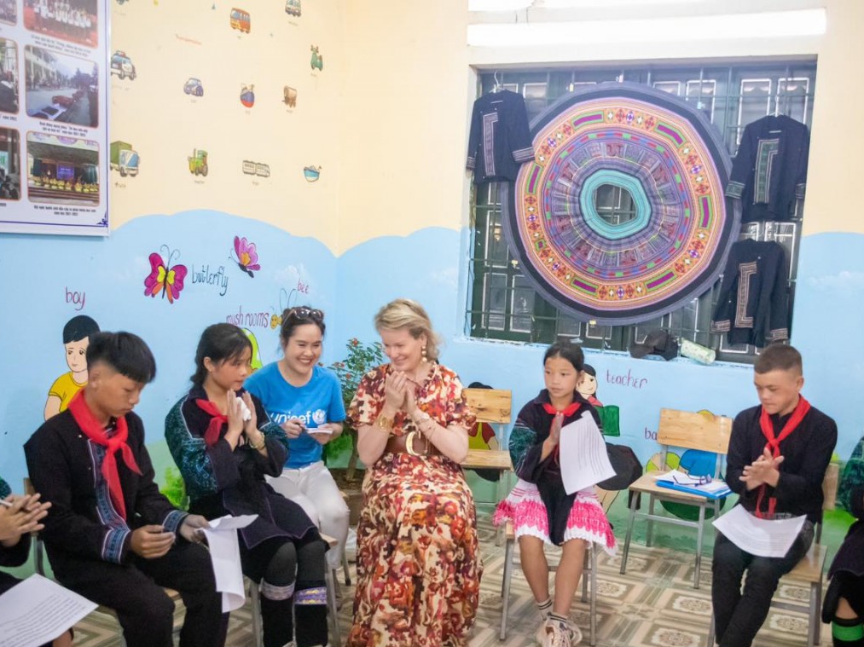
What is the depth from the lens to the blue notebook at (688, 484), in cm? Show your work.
Edges: (659, 476), (731, 492)
Actual size across the line of sight ≈ 34.4 cm
Size in pixels = √((731 - 659)² + (492 - 476)²) = 74 px
Focal length ≈ 890 px
Distance from the camera = focal length · actual size / size in pixels = 890 · 34.4 / 74 = 413.7 cm
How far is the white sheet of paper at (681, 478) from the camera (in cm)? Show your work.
Edges: (659, 476), (703, 485)
Actual size across the line of sight ≈ 21.7 cm
Size in pixels = √((703 - 659)² + (485 - 476)²) = 45 px
Distance from the camera = focal length · actual size / size in pixels = 890 · 21.7 / 45 = 429.2 cm
